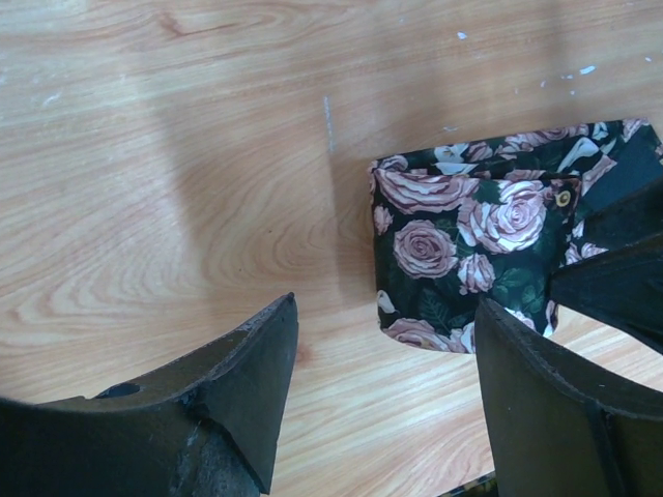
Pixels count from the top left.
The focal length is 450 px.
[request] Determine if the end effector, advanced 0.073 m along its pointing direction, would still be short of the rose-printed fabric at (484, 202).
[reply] nope
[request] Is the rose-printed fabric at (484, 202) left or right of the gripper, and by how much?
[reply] Probably 0.03 m to the right.
